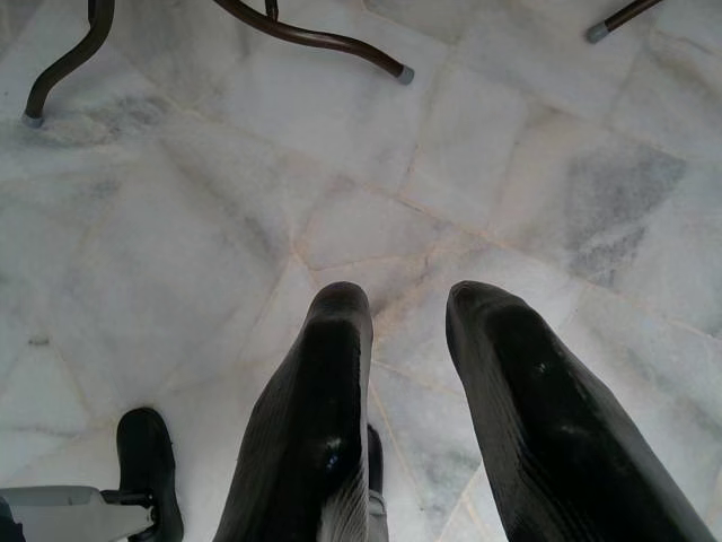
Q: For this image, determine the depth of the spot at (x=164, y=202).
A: 0.728 m
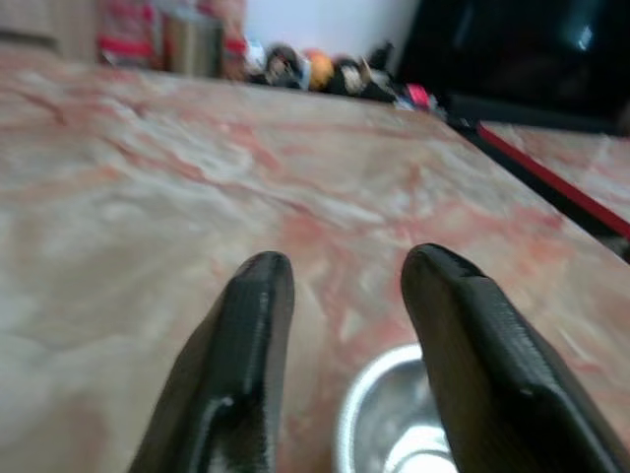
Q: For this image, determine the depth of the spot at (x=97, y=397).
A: 0.184 m
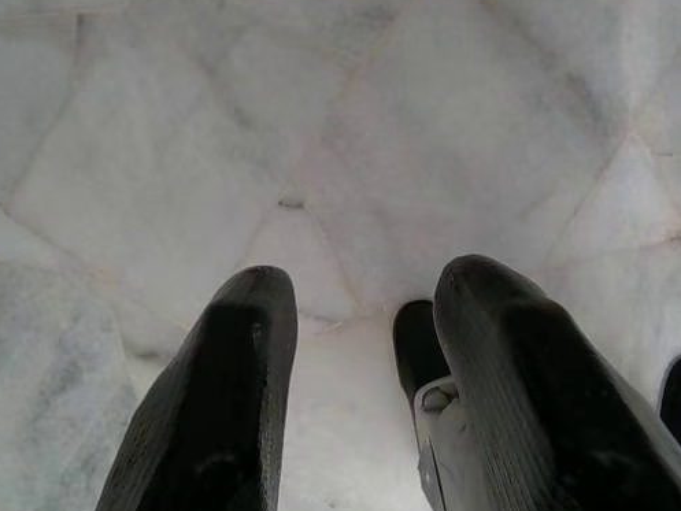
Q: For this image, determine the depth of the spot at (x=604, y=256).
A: 0.657 m
